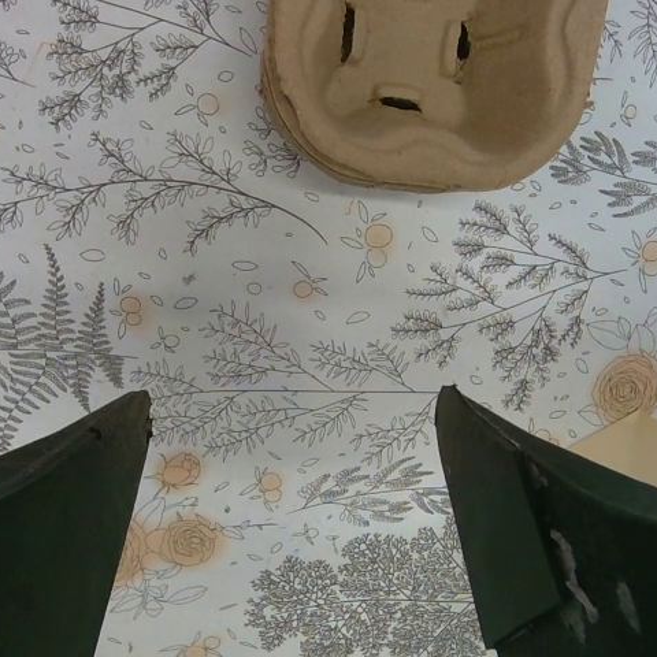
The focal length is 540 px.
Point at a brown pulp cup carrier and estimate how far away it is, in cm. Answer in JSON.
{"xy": [401, 95], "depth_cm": 20.2}
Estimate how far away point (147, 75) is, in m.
0.22
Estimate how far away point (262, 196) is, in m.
0.24
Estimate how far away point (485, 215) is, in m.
0.25
